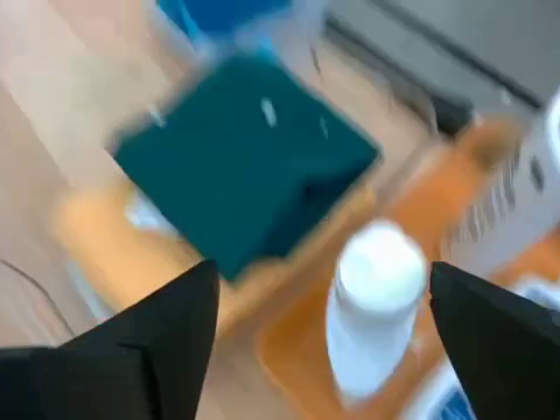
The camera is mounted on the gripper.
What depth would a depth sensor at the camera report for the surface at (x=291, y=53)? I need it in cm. ~37.2 centimetres
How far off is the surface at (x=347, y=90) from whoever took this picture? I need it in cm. ~39.4 centimetres
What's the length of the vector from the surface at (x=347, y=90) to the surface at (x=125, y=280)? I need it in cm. ~28.9 centimetres
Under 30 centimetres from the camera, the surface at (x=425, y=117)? no
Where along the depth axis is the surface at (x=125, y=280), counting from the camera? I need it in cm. ~21.9 centimetres
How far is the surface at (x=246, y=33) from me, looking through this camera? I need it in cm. ~37.2 centimetres
